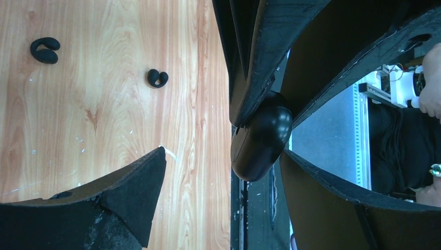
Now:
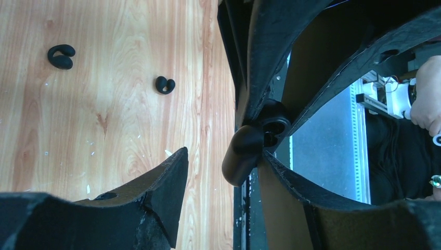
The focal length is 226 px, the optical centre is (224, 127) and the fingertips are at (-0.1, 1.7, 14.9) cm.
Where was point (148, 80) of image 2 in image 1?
[140, 74]
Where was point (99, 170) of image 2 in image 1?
[90, 167]
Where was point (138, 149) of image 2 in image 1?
[130, 145]
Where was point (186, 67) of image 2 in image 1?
[180, 59]
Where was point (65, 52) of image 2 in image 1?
[50, 46]
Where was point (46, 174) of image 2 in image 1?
[34, 173]
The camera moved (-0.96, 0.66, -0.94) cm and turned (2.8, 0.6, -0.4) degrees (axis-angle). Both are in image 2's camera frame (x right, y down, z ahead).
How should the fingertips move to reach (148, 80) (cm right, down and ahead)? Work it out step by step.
Match in image 1: (140, 74)
Lens distortion: small
Without the rotation = (140, 74) rotated by (-2.8, -0.6, 0.4) degrees = (139, 85)
Parallax in x = 139 - 148 = -9 px, too small to triangulate
Estimated depth ~ 29.4 cm
Right of the camera ~ -10.0 cm
Down from the camera ~ -6.0 cm
Offset = (right, down, depth) - fingertips = (-10.0, -6.0, 29.4) - (-0.1, 1.7, 14.9) = (-9.9, -7.7, 14.5) cm
Between the fingers? no
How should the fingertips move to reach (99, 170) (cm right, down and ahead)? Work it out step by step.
Match in image 1: (90, 167)
Lens distortion: small
Without the rotation = (90, 167) rotated by (-2.8, -0.6, 0.4) degrees = (85, 178)
Parallax in x = 85 - 99 = -14 px
Pixels from centre = 85 - 224 = -139 px
Depth = (focal length * move right - pixels from centre * move ahead) / parallax = (226 * (-0.96) - (-139) * (-0.94)) / (-14) = (-216.96 - 130.66) / (-14) = -347.62 / (-14) = 24.8 cm
Right of the camera ~ -13.9 cm
Down from the camera ~ 4.8 cm
Offset = (right, down, depth) - fingertips = (-13.9, 4.8, 24.8) - (-0.1, 1.7, 14.9) = (-13.8, 3.1, 9.9) cm
Between the fingers? no
